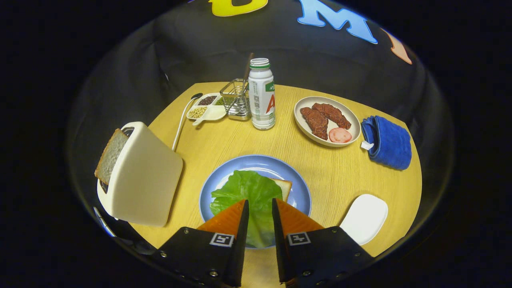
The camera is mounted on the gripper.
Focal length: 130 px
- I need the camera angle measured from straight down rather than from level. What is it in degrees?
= 36
